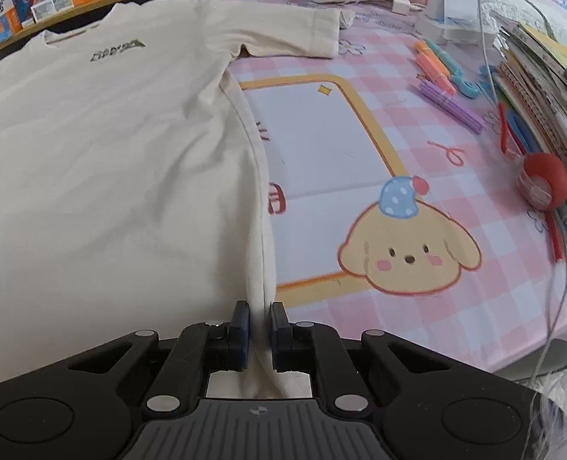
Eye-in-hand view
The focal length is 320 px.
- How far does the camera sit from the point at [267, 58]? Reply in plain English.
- Close to 30.5 centimetres.
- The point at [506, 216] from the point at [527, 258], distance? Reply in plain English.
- About 3.8 centimetres apart.
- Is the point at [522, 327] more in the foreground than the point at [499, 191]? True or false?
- True.
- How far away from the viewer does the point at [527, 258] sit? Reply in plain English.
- Looks like 19.2 centimetres.
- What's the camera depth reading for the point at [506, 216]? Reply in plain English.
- Roughly 21.1 centimetres from the viewpoint.
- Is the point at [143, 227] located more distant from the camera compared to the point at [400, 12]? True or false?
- False.
